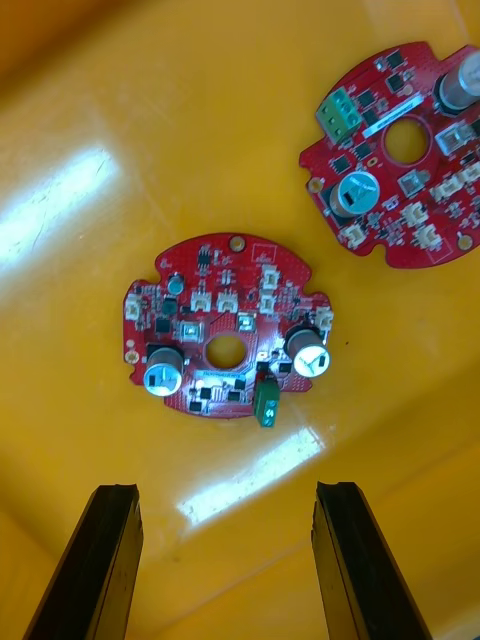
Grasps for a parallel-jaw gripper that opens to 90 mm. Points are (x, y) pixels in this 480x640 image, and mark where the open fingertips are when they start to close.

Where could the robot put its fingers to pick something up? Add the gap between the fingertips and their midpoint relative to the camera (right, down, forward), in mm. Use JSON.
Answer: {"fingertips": [[161, 419], [342, 383]], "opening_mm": 89, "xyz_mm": [11, 44, 190]}

